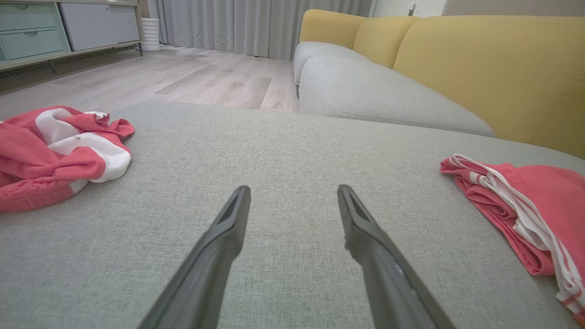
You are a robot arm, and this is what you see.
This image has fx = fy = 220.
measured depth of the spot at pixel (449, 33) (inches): 39.2
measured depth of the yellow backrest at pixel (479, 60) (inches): 31.7
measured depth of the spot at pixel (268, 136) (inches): 12.4
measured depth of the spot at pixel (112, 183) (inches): 8.2
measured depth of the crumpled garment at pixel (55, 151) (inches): 8.2
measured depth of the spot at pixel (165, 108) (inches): 15.2
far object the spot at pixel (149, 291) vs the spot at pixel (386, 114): spot at pixel (386, 114)
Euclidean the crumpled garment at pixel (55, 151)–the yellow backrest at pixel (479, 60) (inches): 46.5
